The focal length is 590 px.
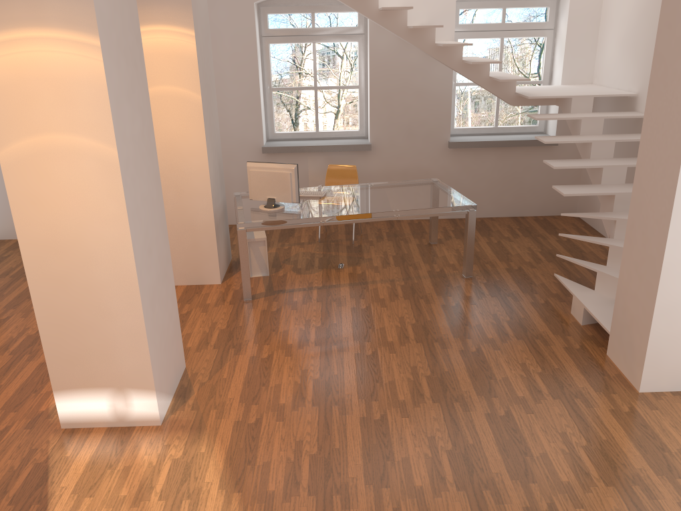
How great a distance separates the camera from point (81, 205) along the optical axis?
3243mm

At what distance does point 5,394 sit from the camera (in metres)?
4.13

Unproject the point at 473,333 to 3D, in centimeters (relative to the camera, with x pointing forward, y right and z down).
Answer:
(479, 108, 63)

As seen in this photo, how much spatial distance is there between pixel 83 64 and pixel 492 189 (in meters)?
5.58

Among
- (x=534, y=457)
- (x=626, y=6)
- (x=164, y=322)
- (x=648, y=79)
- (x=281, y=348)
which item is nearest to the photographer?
(x=534, y=457)

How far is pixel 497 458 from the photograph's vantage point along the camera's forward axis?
3.41m

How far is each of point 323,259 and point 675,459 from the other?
3845 millimetres

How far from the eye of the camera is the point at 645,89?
19.3ft

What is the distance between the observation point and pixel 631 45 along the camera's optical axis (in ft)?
20.2

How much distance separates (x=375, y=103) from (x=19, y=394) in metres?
4.89

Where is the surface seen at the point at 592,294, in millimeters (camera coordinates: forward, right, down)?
(4991, 2122, 329)

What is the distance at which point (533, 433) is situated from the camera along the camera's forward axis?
11.8 ft

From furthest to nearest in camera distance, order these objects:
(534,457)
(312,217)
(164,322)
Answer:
(312,217) → (164,322) → (534,457)

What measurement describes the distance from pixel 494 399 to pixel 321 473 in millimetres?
1317

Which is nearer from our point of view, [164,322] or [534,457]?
[534,457]

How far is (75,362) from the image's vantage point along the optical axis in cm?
359

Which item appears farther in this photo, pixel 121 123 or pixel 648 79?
pixel 648 79

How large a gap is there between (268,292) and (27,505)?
9.32ft

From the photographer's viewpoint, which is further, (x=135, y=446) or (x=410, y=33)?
(x=410, y=33)

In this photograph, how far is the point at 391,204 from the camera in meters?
5.66

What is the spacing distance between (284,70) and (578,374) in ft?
21.4

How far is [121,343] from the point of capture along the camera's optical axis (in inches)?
140

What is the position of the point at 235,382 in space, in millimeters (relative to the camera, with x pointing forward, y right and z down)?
(4199, -743, 902)
